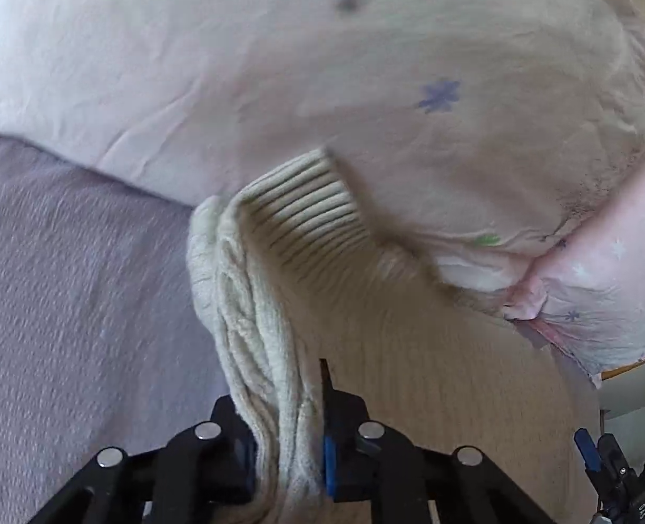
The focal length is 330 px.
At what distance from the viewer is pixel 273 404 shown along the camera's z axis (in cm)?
8.8

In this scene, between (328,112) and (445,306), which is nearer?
(328,112)

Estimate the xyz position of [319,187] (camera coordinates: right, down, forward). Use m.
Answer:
(-0.001, -0.034, 0.143)

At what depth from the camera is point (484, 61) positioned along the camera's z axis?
10.8 centimetres

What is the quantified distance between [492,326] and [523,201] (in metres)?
0.137

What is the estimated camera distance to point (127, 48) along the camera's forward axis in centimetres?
9.5

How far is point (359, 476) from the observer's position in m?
0.066

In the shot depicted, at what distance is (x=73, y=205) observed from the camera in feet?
0.447

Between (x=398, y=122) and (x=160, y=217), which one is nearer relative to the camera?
(x=398, y=122)

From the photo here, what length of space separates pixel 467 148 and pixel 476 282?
11.6 cm

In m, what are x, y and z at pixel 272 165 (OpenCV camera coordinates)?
(-0.022, -0.046, 0.146)

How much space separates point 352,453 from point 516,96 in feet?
0.528

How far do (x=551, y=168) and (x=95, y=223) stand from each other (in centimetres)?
26.1

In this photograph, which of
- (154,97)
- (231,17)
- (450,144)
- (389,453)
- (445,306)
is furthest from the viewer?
(445,306)

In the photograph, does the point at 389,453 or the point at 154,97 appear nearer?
the point at 389,453

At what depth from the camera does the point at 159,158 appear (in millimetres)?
140

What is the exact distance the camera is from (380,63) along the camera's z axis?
0.111m

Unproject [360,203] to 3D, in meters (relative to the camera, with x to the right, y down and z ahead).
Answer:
(0.019, -0.030, 0.162)

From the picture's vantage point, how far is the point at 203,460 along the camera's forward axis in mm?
65

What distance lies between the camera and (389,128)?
0.435 ft

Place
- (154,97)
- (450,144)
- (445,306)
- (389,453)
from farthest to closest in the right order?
(445,306), (450,144), (154,97), (389,453)

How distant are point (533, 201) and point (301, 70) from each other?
6.24 inches

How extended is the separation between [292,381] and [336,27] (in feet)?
0.412
